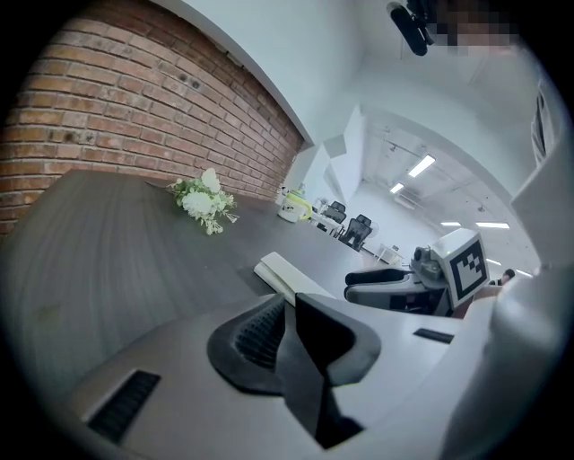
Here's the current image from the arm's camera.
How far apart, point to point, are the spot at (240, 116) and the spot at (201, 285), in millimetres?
890
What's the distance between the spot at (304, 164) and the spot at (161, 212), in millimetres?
1242
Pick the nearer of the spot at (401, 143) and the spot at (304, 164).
spot at (304, 164)
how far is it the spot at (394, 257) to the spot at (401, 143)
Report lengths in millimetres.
4065
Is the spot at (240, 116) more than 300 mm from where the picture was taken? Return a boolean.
true
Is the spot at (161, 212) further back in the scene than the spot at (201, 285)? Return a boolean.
true
